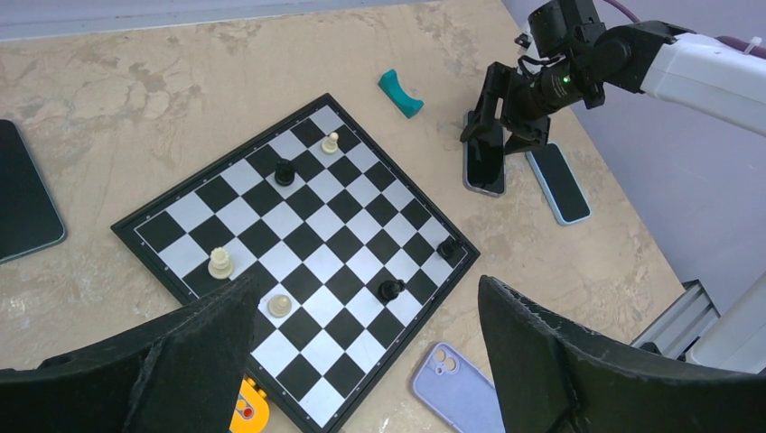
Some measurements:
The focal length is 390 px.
What distance is the chessboard at (298, 244) from the camera at? (in cm)
Roughly 45.7 cm.
Where is the chessboard at (298, 244) left-right relative to the gripper fingers, and how far? (in cm)
Left: 9.8 cm.
